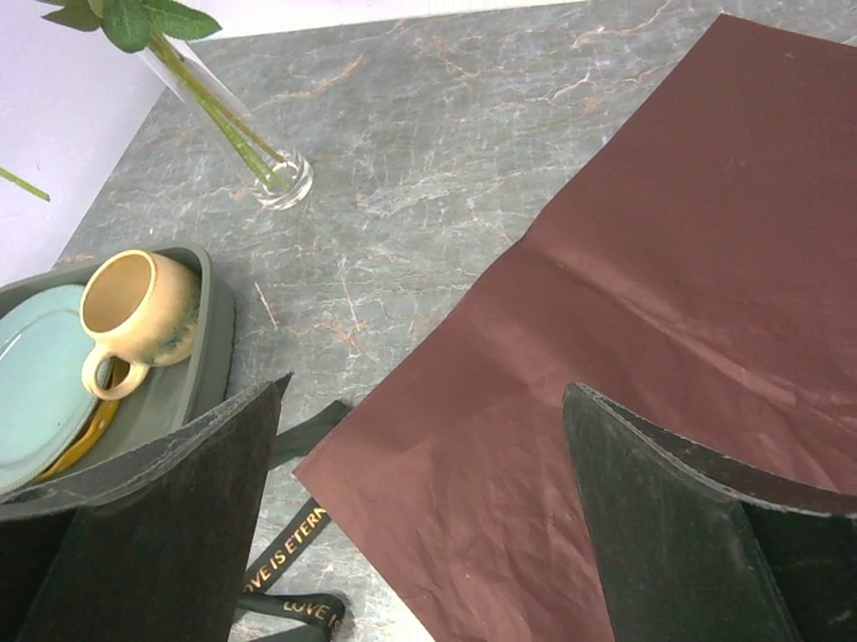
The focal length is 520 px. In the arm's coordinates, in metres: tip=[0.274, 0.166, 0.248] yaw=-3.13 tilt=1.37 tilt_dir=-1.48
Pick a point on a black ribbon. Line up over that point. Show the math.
Black ribbon: at (319, 611)
Going straight down, the gripper lands at: (550, 510)
Gap right in the image ≈ -0.157 m
Gap up in the image ≈ -0.059 m
Image right, in the arm's axes = (cos(yaw), sin(yaw)) = (cos(-3.13), sin(-3.13)) = (-1.000, -0.012)
Image up, in the arm's axes = (-sin(yaw), cos(yaw)) = (0.012, -1.000)
Move = gap right × image right + gap up × image up = -0.157 × (-1.000, -0.012) + (-0.059) × (0.012, -1.000) = (0.156, 0.061) m
New position = tip + move = (0.274, 0.166) + (0.156, 0.061) = (0.430, 0.227) m
Length of the move = √(0.156² + 0.061²) = 0.168 m
Lined up before moving (within 0.02 m)? 0.168 ≥ 0.02, so no
